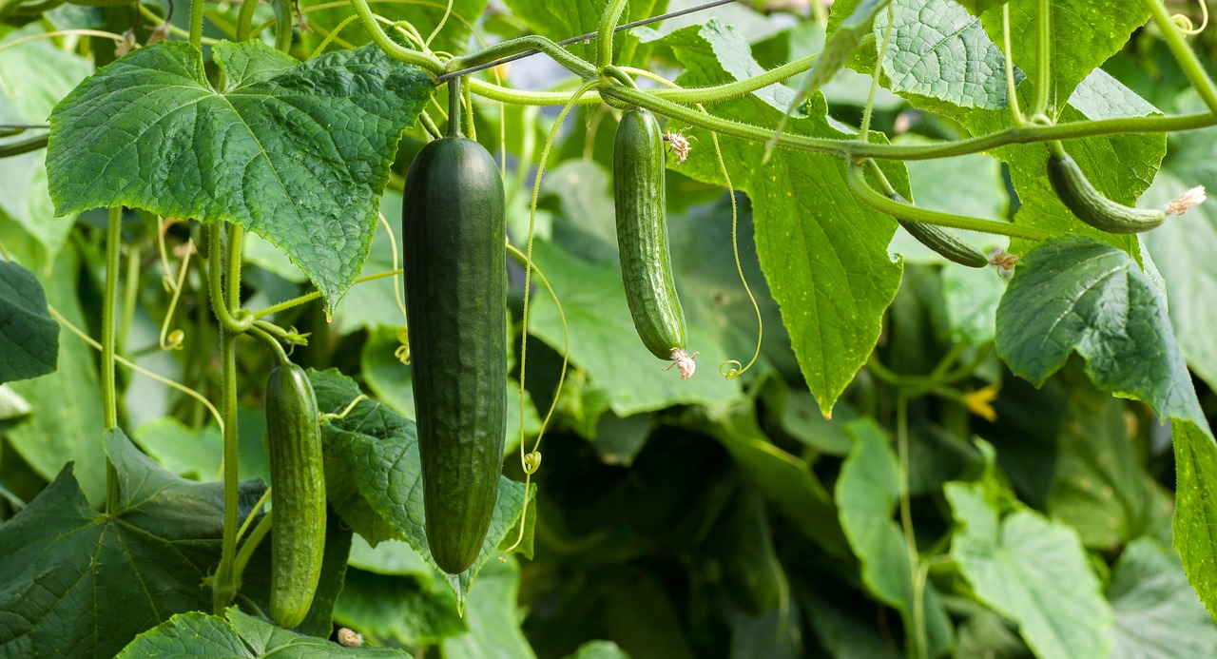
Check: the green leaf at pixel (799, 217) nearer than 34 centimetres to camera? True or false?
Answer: false
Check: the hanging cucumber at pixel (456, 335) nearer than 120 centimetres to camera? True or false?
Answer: true
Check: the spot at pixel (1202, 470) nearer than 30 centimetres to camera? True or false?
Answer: false
